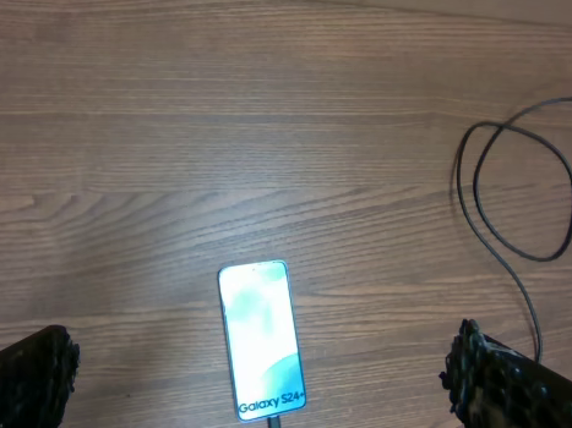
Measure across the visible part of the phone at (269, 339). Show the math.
Actual size ~ 7.1 cm
Edges: (228, 345), (295, 336)
Apparent size = sqrt((295 - 228)**2 + (345 - 336)**2) = 68 px
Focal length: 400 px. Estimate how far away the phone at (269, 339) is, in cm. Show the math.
Distance from the camera = focal length * actual size / apparent size = 400 * 7.1 / 68 = 41.8 cm
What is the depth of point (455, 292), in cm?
49.7
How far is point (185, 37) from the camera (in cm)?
47.0
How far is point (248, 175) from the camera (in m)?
0.457
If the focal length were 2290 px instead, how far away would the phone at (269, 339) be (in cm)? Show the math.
Distance from the camera = focal length * actual size / apparent size = 2290 * 7.1 / 68 = 239.1 cm
